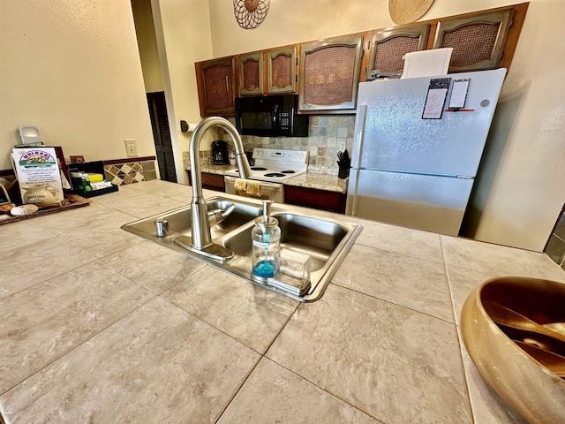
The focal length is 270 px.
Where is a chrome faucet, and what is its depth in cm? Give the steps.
Location: (198, 198)
Edge pixels: (201, 253), (217, 117)
Size in the image = √((217 - 201)² + (253 - 117)²) = 137 px
Physical size ≈ 33.0 cm
Depth = focal length · physical size / size in the image = 270 · 33.0 / 137 = 65.0 cm
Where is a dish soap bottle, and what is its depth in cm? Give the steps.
Location: (265, 245)
Edge pixels: (263, 280), (268, 200)
Size in the image = √((268 - 263)² + (280 - 200)²) = 80 px
Physical size ≈ 17.7 cm
Depth = focal length · physical size / size in the image = 270 · 17.7 / 80 = 59.7 cm
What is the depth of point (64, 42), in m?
0.97
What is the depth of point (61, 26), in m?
0.95
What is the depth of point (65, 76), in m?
0.99
